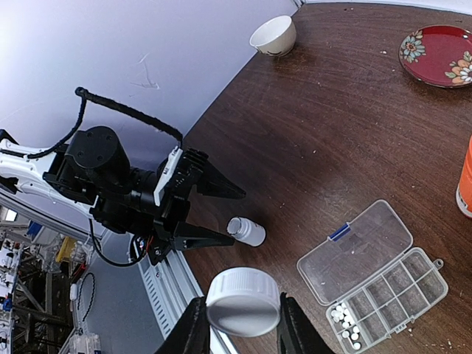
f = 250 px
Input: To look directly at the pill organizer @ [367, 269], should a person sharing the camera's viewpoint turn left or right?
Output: right
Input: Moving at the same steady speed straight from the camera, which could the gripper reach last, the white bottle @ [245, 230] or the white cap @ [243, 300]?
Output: the white bottle
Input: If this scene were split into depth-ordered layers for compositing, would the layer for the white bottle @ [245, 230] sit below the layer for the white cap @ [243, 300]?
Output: yes
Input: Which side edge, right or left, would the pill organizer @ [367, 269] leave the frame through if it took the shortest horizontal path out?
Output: right
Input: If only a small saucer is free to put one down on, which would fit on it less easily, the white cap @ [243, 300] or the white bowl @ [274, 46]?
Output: the white bowl
